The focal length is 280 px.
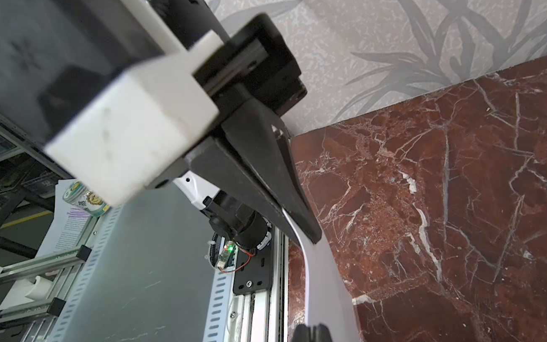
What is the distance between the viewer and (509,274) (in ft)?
1.07

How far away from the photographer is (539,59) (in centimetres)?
51.1

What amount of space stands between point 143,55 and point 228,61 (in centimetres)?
7.6

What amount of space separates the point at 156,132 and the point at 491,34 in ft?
2.46

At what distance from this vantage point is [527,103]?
0.47 metres

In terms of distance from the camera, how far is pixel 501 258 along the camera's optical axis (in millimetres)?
343

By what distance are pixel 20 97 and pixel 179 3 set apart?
0.364 ft

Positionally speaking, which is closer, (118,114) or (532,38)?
(118,114)

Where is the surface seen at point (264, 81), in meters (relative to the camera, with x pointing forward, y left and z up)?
(0.158, 0.004, 0.046)

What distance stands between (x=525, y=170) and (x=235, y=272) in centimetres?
50.7

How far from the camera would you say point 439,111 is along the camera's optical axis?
1.785ft

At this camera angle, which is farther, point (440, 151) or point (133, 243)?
point (133, 243)

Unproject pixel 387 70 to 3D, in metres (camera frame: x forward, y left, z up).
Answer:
(0.637, -0.269, 0.221)

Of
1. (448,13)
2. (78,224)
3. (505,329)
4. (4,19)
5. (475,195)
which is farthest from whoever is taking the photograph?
(78,224)

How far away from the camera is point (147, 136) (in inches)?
2.83

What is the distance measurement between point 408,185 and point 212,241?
1.300ft

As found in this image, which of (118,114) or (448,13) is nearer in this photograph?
(118,114)

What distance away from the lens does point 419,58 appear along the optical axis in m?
0.61

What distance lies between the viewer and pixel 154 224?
71.8 cm

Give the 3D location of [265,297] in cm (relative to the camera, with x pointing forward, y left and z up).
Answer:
(46.7, 1.0, -19.4)

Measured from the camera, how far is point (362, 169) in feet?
1.77

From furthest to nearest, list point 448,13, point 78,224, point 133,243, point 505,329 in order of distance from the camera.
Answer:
point 78,224 > point 133,243 > point 448,13 > point 505,329

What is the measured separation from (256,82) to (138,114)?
98mm
